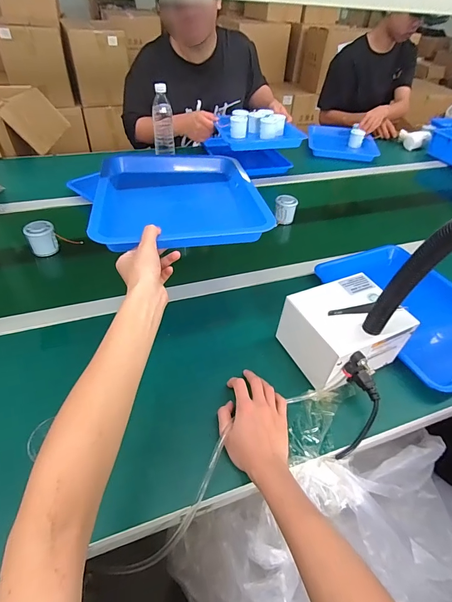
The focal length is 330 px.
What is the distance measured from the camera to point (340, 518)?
0.438m

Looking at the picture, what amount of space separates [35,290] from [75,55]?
1.886 metres

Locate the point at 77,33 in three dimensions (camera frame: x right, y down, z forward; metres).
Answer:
(-0.903, -1.625, 2.025)

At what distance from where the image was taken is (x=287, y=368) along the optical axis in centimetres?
55.5

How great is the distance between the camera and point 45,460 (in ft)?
0.839

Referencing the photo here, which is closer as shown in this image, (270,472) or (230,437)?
(270,472)

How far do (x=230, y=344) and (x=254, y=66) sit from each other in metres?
1.176

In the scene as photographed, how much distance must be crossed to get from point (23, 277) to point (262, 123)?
2.895 ft

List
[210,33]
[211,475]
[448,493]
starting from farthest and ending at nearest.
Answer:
[210,33]
[448,493]
[211,475]

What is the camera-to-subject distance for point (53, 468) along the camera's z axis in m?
0.251

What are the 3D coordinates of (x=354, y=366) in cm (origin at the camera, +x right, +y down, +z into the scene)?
(17.6, 9.1, 45.9)

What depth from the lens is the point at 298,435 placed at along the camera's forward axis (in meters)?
0.467

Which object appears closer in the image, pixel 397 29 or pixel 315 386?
pixel 315 386

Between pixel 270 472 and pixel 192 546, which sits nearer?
pixel 270 472

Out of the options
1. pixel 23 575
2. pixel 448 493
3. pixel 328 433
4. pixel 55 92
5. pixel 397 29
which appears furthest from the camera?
pixel 55 92

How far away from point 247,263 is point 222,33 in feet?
2.637

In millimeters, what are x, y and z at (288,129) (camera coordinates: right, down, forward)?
(212, -582, 1133)

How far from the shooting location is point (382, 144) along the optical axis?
1.463 m

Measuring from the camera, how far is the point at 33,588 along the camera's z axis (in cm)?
20.2

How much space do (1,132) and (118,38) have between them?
61.61 inches

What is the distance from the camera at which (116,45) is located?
212.1 centimetres

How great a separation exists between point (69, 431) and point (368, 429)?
1.278 ft

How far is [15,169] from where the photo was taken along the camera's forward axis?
1.105 m
